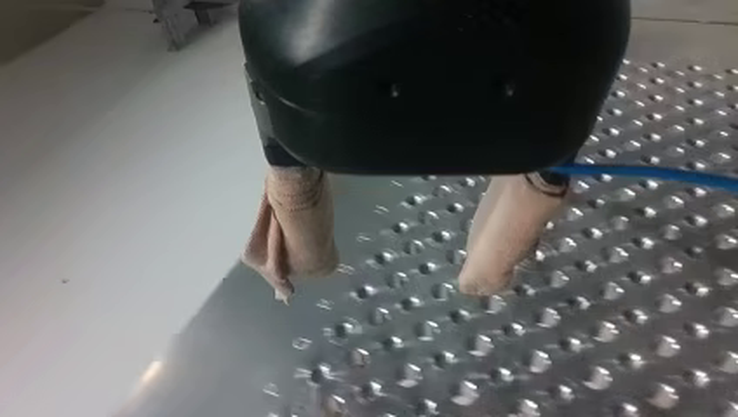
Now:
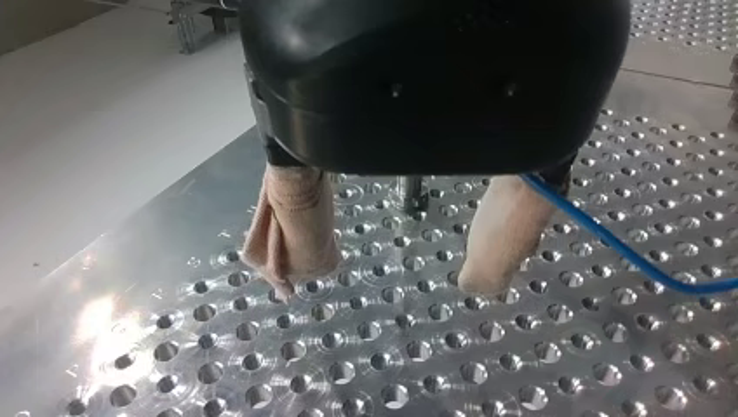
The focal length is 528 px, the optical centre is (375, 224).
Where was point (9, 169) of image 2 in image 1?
[18, 189]
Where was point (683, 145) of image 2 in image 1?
out of view
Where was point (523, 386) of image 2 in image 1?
[715, 356]
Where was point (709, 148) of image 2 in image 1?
out of view
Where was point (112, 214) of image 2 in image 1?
[131, 222]
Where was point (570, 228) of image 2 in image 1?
[701, 194]
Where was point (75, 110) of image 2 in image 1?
[73, 121]
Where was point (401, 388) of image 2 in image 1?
[598, 372]
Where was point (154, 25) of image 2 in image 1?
[136, 25]
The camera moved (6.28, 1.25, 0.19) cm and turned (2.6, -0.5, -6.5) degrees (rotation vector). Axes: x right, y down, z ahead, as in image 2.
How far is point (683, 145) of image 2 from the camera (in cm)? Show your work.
In image 1: out of view, so can't triangulate
Estimated depth ≈ 28.8 cm
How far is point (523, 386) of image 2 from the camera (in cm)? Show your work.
In image 1: (715, 356)
Lens distortion: small
Corrected for the turn = (715, 356) rotated by (-2.6, 0.5, 6.5) degrees = (708, 421)
Shift in x = 708 - 523 = 185 px
Pixels from centre = 708 - 375 = 333 px
Depth = (focal length * move right - pixels from centre * move ahead) / shift = (528 * 6.28 - 333 * 0.19) / 185 = (3315.84 - 63.27) / 185 = 3252.57 / 185 = 17.6 cm
